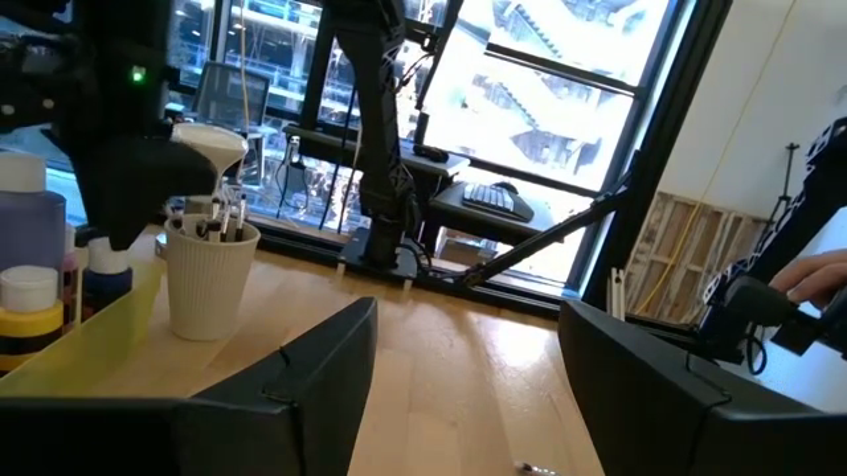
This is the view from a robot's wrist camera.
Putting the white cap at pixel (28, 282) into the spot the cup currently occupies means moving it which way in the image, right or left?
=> Right.
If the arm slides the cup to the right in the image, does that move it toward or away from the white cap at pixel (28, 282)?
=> Away from.
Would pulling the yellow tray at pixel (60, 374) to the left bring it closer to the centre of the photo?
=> No.
